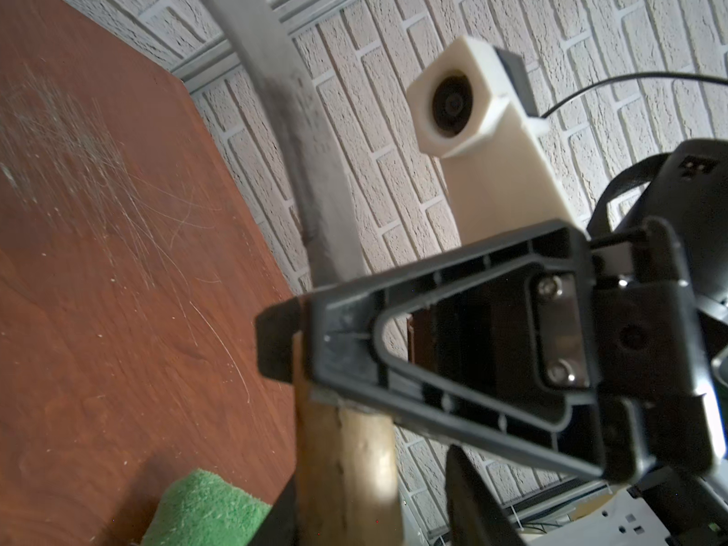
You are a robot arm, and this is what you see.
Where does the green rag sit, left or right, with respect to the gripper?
Left

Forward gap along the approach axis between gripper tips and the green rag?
Approx. 42 mm

